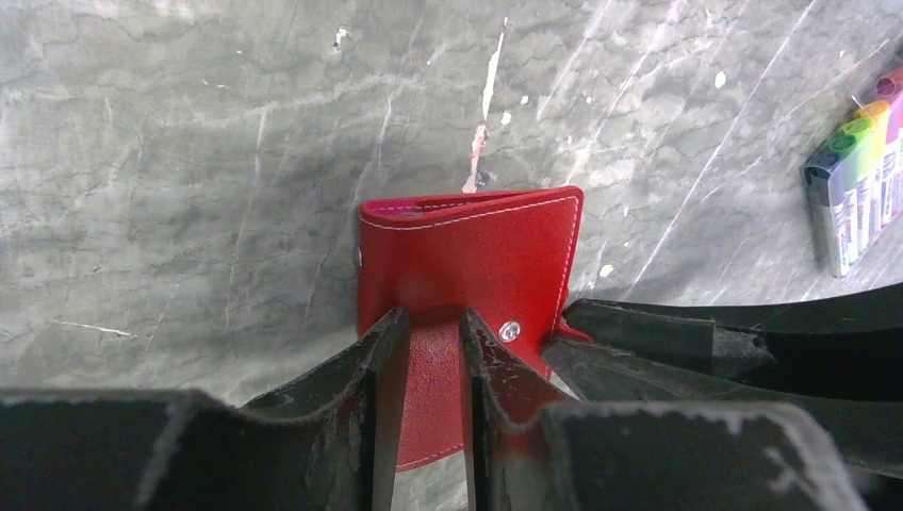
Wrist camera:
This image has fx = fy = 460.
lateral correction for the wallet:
Right.
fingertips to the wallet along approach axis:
14 millimetres.
